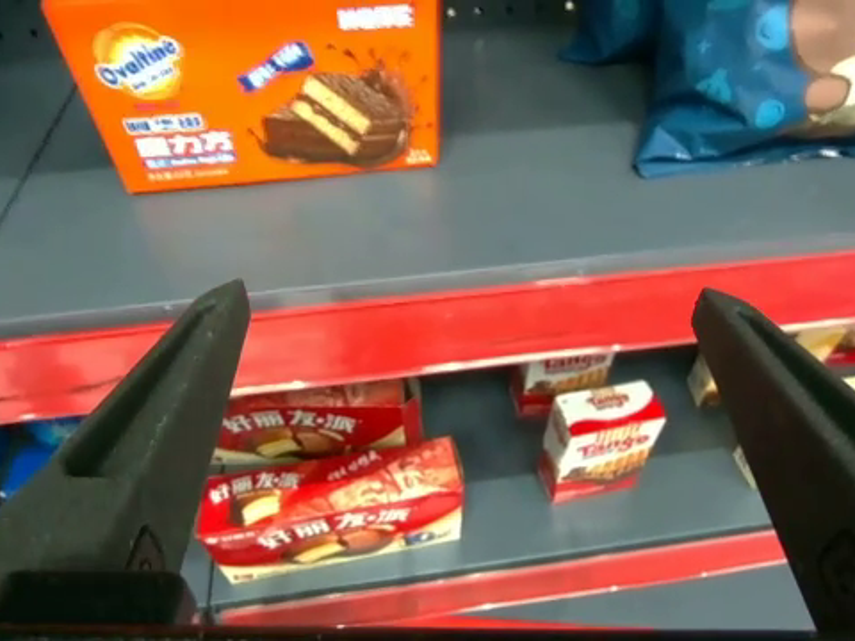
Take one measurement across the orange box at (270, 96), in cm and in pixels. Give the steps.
Real size ≈ 18.5 cm
Endpoints: (82, 96), (437, 96)
Size in pixels = 437 - 82 = 355 px
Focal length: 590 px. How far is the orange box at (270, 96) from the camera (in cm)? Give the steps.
Distance = focal length · real size / size in pixels = 590 · 18.5 / 355 = 30.7 cm
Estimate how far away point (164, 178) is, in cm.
33.5
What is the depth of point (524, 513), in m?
0.649
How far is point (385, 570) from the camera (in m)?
0.613
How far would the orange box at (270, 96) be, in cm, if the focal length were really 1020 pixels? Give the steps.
Distance = focal length · real size / size in pixels = 1020 · 18.5 / 355 = 53.2 cm
